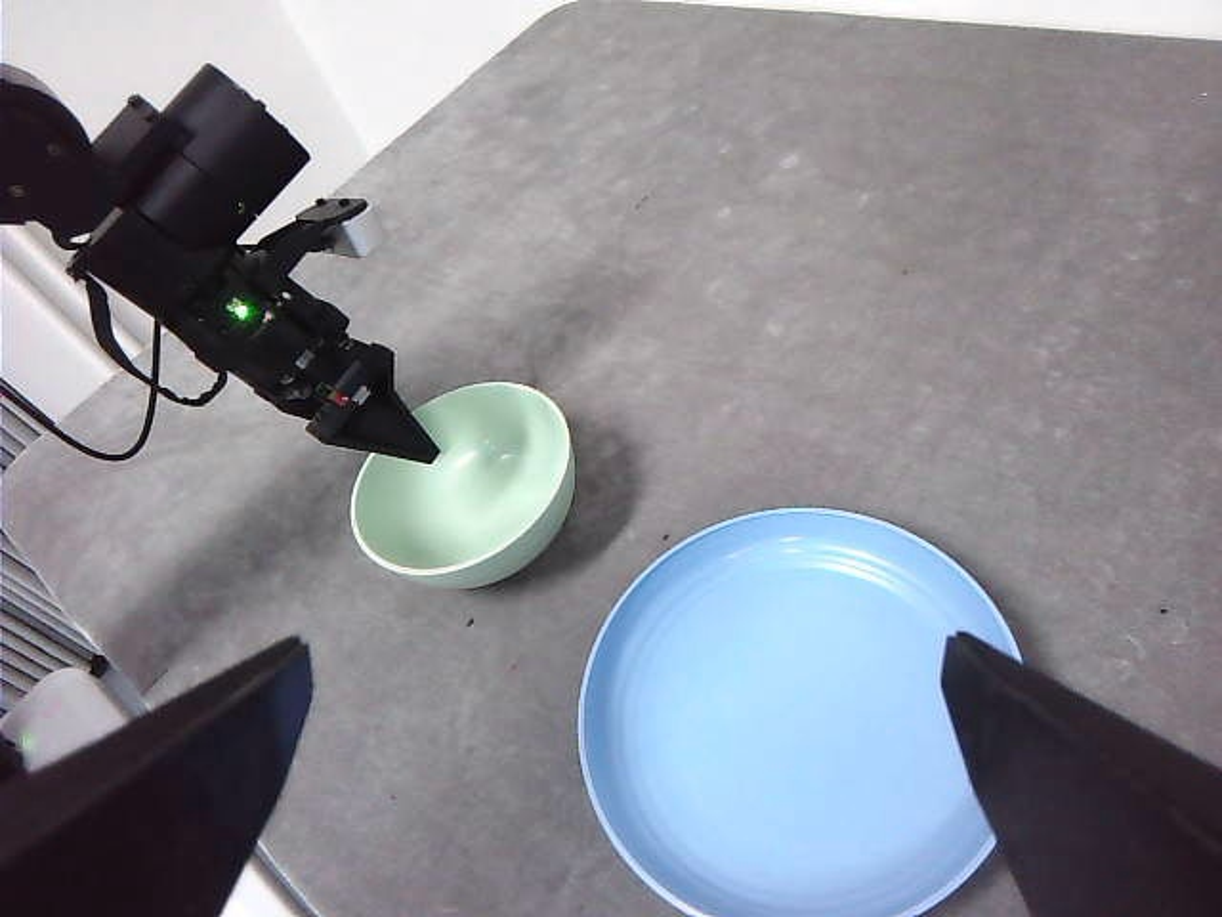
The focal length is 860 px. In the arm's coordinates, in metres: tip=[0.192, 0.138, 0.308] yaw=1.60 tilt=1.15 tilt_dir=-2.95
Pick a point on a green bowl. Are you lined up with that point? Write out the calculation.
Green bowl: pixel (464, 520)
Where the gripper would land if lowered vertically: below the image
Offset right in the image ≈ -0.196 m
Offset up in the image ≈ 0.274 m
Image right, in the arm's axes = (cos(yaw), sin(yaw)) = (cos(1.60), sin(1.60)) = (-0.029, 1.000)
Image up, in the arm's axes = (-sin(yaw), cos(yaw)) = (-1.000, -0.029)
Move = offset right × image right + offset up × image up = -0.196 × (-0.029, 1.000) + 0.274 × (-1.000, -0.029) = (-0.268, -0.204) m
New position = tip + move = (0.192, 0.138) + (-0.268, -0.204) = (-0.076, -0.066) m
Distance to move = √((-0.268)² + (-0.204)²) = 0.337 m
Lined up (within 0.02 m)? 0.337 ≥ 0.02, so no
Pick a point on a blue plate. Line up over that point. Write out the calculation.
Blue plate: pixel (774, 765)
Where the gripper would land if lowered vertically: below the image
Offset right in the image ≈ -0.023 m
Offset up in the image ≈ 0.102 m
Image right, in the arm's axes = (cos(yaw), sin(yaw)) = (cos(1.60), sin(1.60)) = (-0.029, 1.000)
Image up, in the arm's axes = (-sin(yaw), cos(yaw)) = (-1.000, -0.029)
Move = offset right × image right + offset up × image up = -0.023 × (-0.029, 1.000) + 0.102 × (-1.000, -0.029) = (-0.101, -0.026) m
New position = tip + move = (0.192, 0.138) + (-0.101, -0.026) = (0.091, 0.112) m
Distance to move = √((-0.101)² + (-0.026)²) = 0.104 m
Already lined up (within 0.02 m)? 0.104 ≥ 0.02, so no
